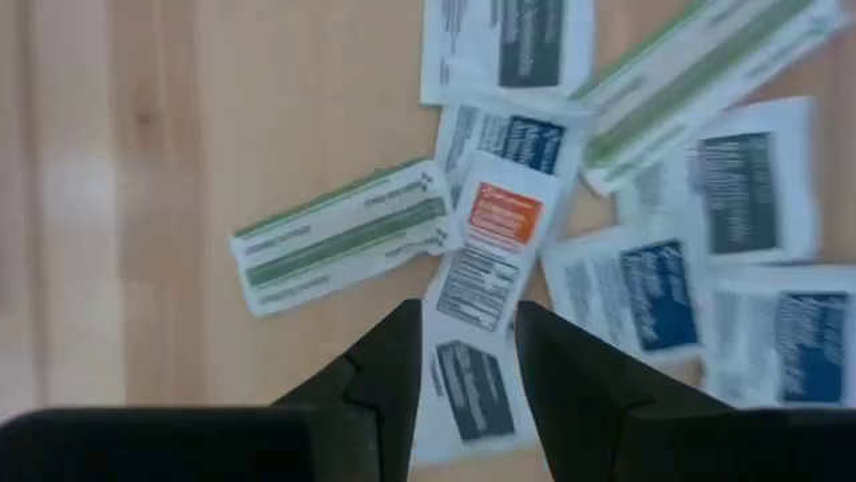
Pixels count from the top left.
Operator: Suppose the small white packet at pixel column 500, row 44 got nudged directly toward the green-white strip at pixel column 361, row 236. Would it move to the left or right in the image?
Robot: left
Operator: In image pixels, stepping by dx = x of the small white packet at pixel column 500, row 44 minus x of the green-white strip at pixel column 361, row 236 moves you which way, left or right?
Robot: right
